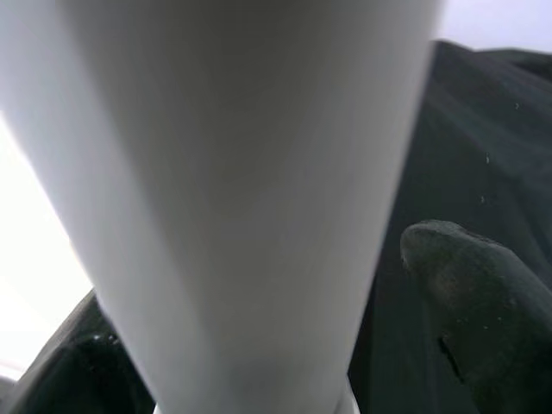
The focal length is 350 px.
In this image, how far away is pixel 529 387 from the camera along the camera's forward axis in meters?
0.06

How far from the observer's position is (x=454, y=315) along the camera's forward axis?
2.95 inches

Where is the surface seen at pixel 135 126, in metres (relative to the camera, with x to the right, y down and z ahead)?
(-0.036, -0.019, 0.090)

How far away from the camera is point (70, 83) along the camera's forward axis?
0.311 feet

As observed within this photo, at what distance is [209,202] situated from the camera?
0.08 m

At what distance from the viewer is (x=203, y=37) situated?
85 millimetres

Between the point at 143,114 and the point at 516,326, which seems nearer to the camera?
the point at 516,326

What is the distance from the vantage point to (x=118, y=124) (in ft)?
0.30

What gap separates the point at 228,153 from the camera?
0.09 metres

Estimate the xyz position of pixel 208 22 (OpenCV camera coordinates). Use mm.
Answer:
(-16, -42, 83)

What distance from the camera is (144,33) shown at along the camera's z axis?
0.274 ft

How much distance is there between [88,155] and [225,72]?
4.4 cm

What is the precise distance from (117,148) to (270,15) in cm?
5.8

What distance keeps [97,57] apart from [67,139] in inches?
0.95

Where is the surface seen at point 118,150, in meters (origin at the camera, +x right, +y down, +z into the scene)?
(-0.041, -0.013, 0.091)

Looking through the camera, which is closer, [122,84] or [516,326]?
[516,326]

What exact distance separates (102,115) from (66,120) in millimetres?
13

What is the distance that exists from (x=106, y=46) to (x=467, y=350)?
110 millimetres

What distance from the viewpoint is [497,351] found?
0.221ft

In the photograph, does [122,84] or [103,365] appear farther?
[122,84]
